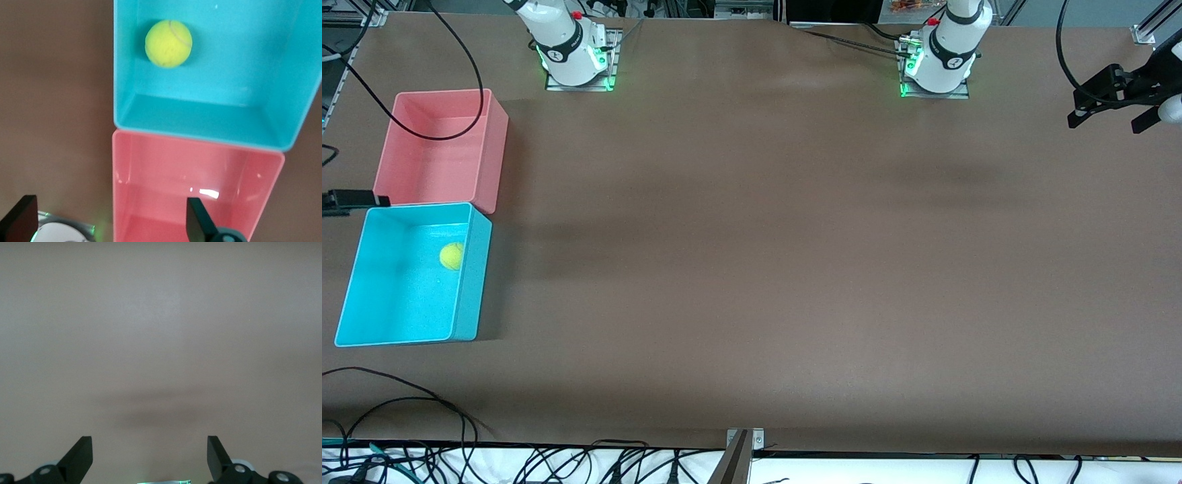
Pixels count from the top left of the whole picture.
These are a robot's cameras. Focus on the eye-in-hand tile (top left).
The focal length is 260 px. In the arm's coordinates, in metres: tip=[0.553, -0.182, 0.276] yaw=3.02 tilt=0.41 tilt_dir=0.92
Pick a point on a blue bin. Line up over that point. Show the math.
Blue bin: pixel (123, 51)
Spot straight below the gripper: (159, 70)
Gap right in the picture ≈ -0.043 m
Gap up in the picture ≈ 0.045 m
Picture right, in the arm's axes = (cos(yaw), sin(yaw)) = (cos(3.02), sin(3.02)) = (-0.993, 0.121)
Picture up, in the arm's axes = (-sin(yaw), cos(yaw)) = (-0.121, -0.993)
Move = gap right × picture right + gap up × picture up = -0.043 × (-0.993, 0.121) + 0.045 × (-0.121, -0.993) = (0.037, -0.050) m
Goal = tip + move = (0.553, -0.182) + (0.037, -0.050) = (0.590, -0.232) m
Length of the move = √(0.037² + (-0.050)²) = 0.062 m
Lined up already (within 0.02 m)? 0.062 ≥ 0.02, so no
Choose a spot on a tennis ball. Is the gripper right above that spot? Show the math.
Tennis ball: pixel (169, 43)
Spot straight below the gripper: (159, 70)
Gap right in the picture ≈ 0.014 m
Gap up in the picture ≈ 0.055 m
Picture right, in the arm's axes = (cos(yaw), sin(yaw)) = (cos(3.02), sin(3.02)) = (-0.993, 0.121)
Picture up, in the arm's axes = (-sin(yaw), cos(yaw)) = (-0.121, -0.993)
Move = gap right × picture right + gap up × picture up = 0.014 × (-0.993, 0.121) + 0.055 × (-0.121, -0.993) = (-0.021, -0.053) m
Goal = tip + move = (0.553, -0.182) + (-0.021, -0.053) = (0.532, -0.235) m
Length of the move = √((-0.021)² + (-0.053)²) = 0.057 m
Lined up (within 0.02 m)? 0.057 ≥ 0.02, so no
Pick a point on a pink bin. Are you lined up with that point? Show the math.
Pink bin: pixel (123, 214)
Spot straight below the gripper: (159, 70)
Gap right in the picture ≈ -0.060 m
Gap up in the picture ≈ -0.315 m
Picture right, in the arm's axes = (cos(yaw), sin(yaw)) = (cos(3.02), sin(3.02)) = (-0.993, 0.121)
Picture up, in the arm's axes = (-sin(yaw), cos(yaw)) = (-0.121, -0.993)
Move = gap right × picture right + gap up × picture up = -0.060 × (-0.993, 0.121) + (-0.315) × (-0.121, -0.993) = (0.098, 0.306) m
Goal = tip + move = (0.553, -0.182) + (0.098, 0.306) = (0.651, 0.124) m
Length of the move = √(0.098² + 0.306²) = 0.321 m
Lined up (within 0.02 m)? 0.321 ≥ 0.02, so no
